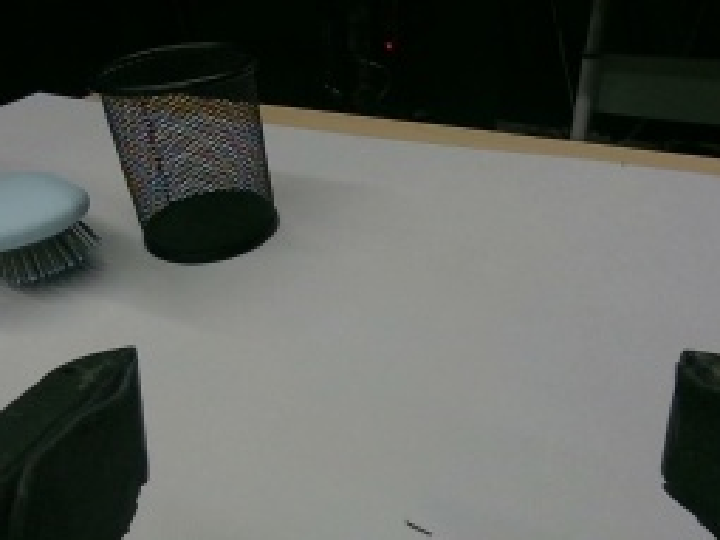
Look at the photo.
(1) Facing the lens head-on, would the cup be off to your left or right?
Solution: right
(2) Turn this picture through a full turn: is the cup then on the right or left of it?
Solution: left
